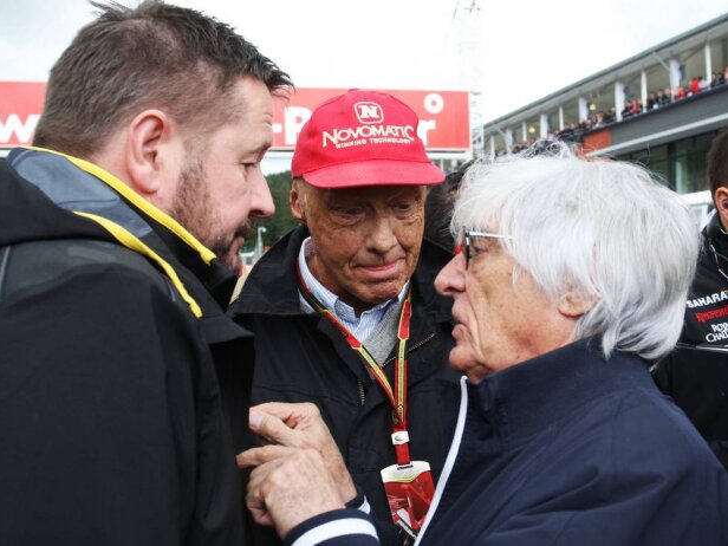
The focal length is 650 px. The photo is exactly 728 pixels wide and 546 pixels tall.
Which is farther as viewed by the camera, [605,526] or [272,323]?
[272,323]

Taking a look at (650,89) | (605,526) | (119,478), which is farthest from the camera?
(650,89)

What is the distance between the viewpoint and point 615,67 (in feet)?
110

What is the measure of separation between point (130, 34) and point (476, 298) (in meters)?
1.08

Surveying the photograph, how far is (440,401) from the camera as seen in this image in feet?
6.14

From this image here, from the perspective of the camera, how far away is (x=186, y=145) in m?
1.45

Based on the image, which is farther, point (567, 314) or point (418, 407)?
point (418, 407)

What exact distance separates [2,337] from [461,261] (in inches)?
50.5

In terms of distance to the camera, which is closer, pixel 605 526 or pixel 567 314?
pixel 605 526

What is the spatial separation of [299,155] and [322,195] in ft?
0.65

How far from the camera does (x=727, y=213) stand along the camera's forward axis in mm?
3338

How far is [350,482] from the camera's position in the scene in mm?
1840

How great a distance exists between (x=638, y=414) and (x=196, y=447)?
926 millimetres

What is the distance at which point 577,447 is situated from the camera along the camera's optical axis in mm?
1393

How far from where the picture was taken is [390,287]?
2561 millimetres

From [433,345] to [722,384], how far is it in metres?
1.37

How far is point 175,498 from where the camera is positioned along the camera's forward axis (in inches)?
39.7

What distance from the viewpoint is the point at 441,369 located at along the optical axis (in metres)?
2.40

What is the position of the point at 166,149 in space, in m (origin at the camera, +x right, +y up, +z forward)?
(-0.43, 0.27, 1.42)

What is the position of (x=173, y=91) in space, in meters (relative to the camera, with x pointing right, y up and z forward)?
(-0.42, 0.39, 1.42)

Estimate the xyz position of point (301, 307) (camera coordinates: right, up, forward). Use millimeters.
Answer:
(-238, -134, 2512)

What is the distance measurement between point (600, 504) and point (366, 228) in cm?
152

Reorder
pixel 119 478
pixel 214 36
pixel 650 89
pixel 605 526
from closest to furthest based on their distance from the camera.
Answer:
pixel 119 478, pixel 605 526, pixel 214 36, pixel 650 89
